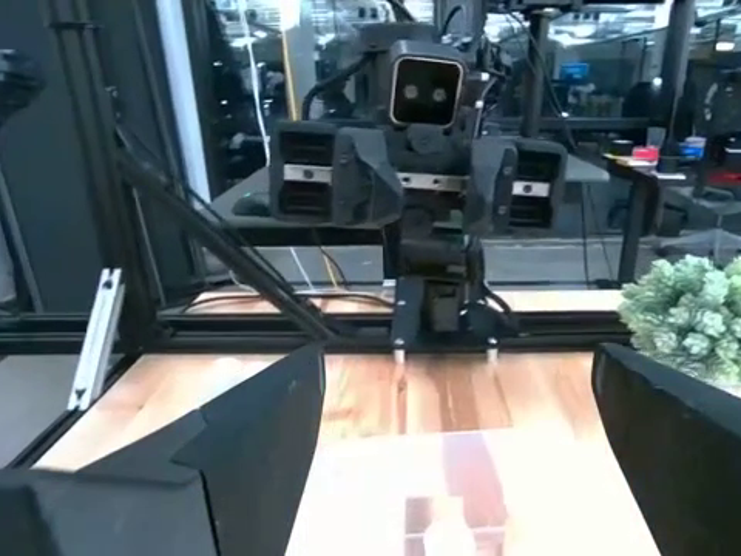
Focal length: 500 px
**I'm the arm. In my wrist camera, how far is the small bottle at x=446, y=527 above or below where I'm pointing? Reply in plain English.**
According to the wrist camera, the small bottle at x=446, y=527 sits relative to the claw's center line at 16.9 cm down.

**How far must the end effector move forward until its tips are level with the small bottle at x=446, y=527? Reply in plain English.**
In the gripper's forward direction, the gap from the tips to the small bottle at x=446, y=527 measures 11.4 cm.

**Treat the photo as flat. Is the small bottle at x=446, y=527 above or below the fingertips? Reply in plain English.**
In the photo, the small bottle at x=446, y=527 is below the fingertips.

